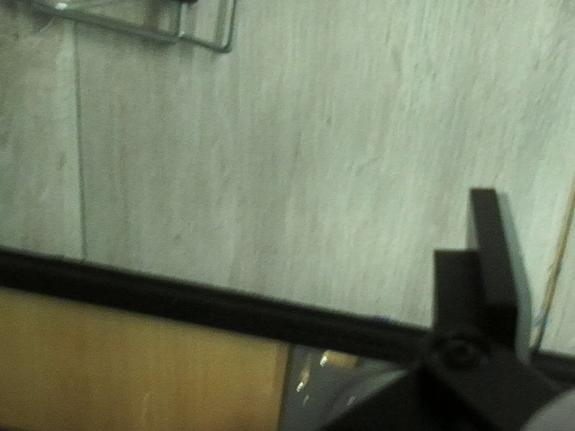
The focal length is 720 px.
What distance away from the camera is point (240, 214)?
18.68 inches

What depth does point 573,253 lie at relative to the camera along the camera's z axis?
41.7cm

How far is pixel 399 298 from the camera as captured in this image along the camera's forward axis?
1.521ft

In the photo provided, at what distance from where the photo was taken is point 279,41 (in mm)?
424

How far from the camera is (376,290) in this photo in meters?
0.466

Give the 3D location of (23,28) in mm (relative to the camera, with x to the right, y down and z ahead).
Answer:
(-154, -112, 468)

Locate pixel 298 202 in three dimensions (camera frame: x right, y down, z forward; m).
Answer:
(0.008, -0.008, 0.459)

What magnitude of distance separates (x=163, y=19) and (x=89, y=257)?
17.5 cm

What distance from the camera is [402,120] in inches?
16.48

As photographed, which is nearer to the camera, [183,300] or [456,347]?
[456,347]

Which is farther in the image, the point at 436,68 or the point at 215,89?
the point at 215,89

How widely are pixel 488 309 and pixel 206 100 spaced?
364mm

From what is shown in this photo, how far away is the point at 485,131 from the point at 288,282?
0.165 m

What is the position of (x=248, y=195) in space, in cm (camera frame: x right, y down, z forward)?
(-2.3, -1.2, 46.8)

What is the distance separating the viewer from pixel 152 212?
0.493m

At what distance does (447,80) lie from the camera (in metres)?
0.402

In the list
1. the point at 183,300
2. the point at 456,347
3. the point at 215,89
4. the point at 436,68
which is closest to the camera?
the point at 456,347

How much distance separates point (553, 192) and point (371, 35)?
140 millimetres

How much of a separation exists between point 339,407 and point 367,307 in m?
0.079

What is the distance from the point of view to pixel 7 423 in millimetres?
604

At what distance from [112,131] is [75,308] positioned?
0.139m

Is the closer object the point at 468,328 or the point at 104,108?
the point at 468,328

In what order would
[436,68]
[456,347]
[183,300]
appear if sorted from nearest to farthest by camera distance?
[456,347] → [436,68] → [183,300]
